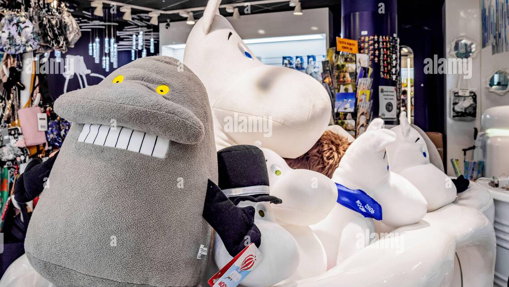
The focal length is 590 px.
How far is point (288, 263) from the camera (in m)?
1.13
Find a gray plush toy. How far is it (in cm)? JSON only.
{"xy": [129, 186], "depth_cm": 104.3}
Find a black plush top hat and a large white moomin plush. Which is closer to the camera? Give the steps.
Black plush top hat: at (244, 174), depth: about 120.2 cm
Large white moomin plush: at (253, 90), depth: about 147.5 cm
Comparison: 120.2 < 147.5
Closer to the camera: black plush top hat
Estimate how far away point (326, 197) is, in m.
1.28
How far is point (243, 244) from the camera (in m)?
1.08
